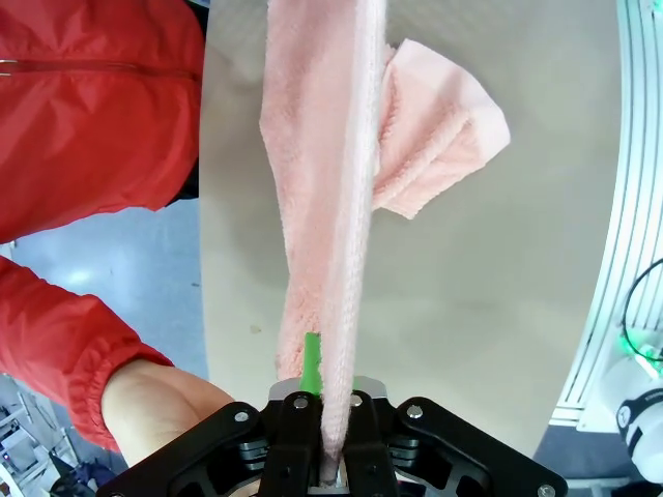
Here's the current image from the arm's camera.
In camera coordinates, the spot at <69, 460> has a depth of 284 cm.
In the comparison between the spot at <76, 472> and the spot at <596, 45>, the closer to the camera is the spot at <596, 45>.
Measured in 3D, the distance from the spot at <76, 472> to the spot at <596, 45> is 379 cm.
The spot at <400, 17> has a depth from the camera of 41 cm.
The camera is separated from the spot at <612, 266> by 53 cm.
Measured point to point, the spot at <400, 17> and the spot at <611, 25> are 29 cm apart.
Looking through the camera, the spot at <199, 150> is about 56 cm away.
